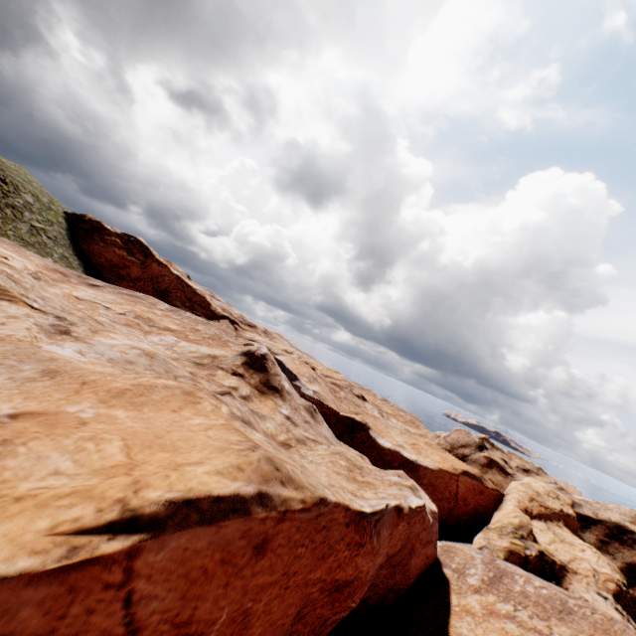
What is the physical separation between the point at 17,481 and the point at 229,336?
2805 centimetres

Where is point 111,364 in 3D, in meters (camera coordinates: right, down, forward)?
(-8.38, 1.88, 12.93)

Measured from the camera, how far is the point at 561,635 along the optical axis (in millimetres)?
14578

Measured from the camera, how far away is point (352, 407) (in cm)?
3975

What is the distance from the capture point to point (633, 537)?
32500mm

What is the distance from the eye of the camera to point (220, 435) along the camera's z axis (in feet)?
27.9

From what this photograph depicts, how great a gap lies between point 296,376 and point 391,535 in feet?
69.9

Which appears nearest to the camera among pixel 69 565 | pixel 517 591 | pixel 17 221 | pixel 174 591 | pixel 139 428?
pixel 69 565

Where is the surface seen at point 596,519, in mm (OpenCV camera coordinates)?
(30515, 22030, 34812)

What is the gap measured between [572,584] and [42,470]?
111ft

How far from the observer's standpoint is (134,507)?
514cm

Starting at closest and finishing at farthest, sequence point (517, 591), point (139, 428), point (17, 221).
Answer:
point (139, 428)
point (517, 591)
point (17, 221)

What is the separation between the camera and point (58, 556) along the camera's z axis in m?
4.23

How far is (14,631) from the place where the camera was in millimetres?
3805

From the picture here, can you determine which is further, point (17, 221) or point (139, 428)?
point (17, 221)

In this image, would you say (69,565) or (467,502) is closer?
(69,565)

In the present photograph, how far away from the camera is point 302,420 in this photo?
22.2 m

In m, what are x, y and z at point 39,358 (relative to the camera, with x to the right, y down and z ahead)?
(-8.87, 1.28, 10.12)

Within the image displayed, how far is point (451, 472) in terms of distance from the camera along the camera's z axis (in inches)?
1160

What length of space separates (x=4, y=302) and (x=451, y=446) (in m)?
52.7

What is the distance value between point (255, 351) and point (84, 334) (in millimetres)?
12060

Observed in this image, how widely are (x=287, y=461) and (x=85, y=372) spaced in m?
6.92

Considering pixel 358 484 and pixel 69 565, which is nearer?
pixel 69 565
